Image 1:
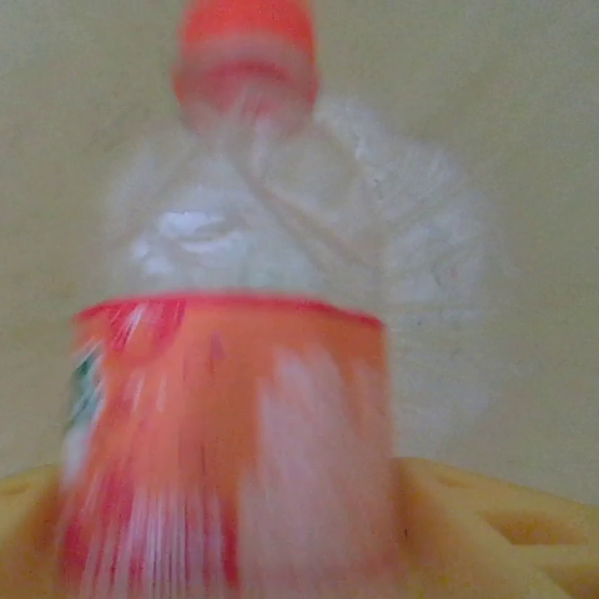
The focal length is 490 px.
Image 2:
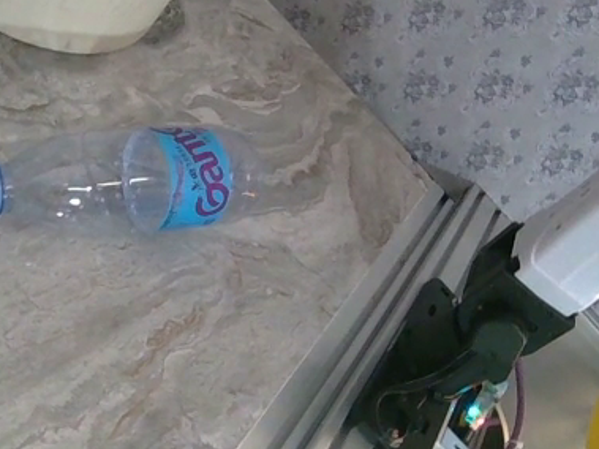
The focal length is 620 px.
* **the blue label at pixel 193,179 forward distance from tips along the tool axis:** 11.8 inches
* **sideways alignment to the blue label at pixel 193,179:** 2.1 inches left
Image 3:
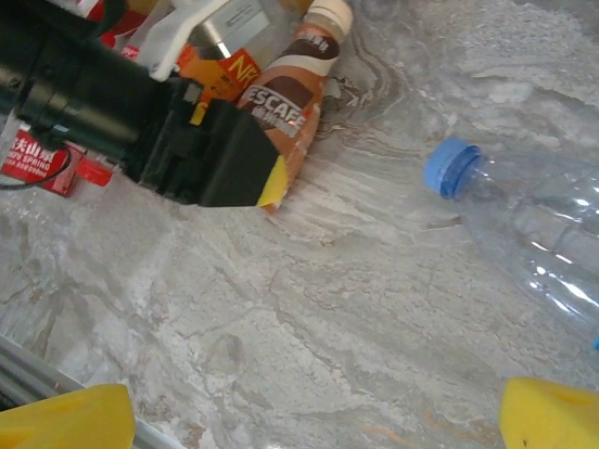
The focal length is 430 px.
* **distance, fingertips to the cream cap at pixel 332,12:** 12.2 inches
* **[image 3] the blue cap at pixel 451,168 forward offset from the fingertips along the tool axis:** 5.8 inches
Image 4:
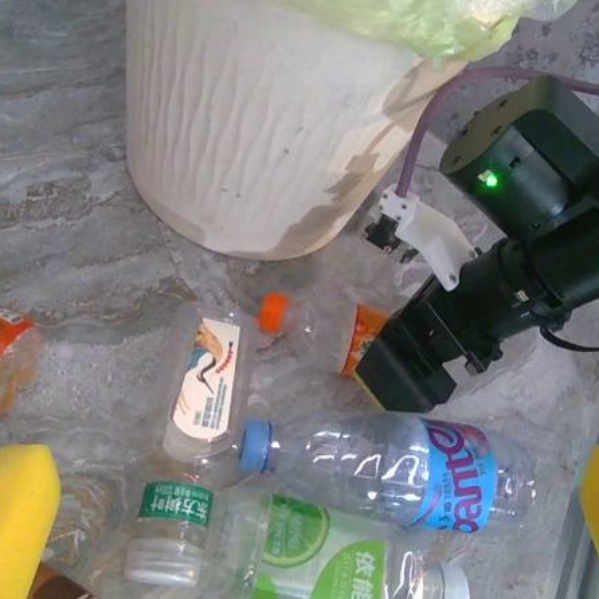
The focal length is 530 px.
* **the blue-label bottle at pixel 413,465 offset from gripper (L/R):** 2.4 inches right
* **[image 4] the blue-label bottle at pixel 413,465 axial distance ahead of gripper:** 7.1 inches
